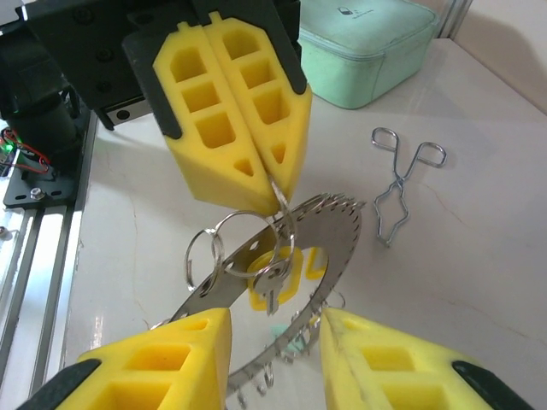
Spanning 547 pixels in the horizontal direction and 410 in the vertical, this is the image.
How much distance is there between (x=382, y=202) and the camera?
0.400 meters

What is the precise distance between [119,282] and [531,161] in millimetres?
552

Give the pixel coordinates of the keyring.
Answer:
(342, 243)

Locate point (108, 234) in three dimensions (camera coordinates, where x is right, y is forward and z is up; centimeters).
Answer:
(-16.9, 34.6, -3.0)

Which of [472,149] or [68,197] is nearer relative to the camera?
[68,197]

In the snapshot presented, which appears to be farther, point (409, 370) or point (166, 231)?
point (166, 231)

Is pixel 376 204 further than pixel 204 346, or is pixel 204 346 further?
pixel 376 204

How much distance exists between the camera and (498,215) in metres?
0.400

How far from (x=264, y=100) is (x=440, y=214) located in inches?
13.85

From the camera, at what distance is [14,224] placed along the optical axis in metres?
0.347

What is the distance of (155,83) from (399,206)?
35.1 centimetres

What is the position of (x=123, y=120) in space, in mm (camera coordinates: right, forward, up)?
(-69, 156, 39)

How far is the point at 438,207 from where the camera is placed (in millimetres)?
402

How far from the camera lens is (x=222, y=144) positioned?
112mm

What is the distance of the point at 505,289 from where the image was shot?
33.6 centimetres

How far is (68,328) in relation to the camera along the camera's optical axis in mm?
283

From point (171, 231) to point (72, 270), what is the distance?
98mm

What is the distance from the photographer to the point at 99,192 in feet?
1.249
